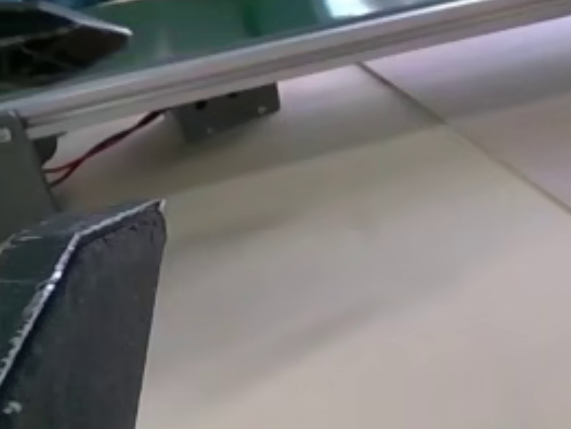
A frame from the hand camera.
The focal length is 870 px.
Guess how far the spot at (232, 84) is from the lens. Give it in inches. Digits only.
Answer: 14.2
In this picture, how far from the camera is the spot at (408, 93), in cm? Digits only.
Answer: 45.6
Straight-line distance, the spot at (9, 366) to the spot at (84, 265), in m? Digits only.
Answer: 0.015
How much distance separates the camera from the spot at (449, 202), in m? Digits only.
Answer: 0.375
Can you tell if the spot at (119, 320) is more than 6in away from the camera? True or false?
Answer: false
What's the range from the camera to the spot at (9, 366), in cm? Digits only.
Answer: 6.5
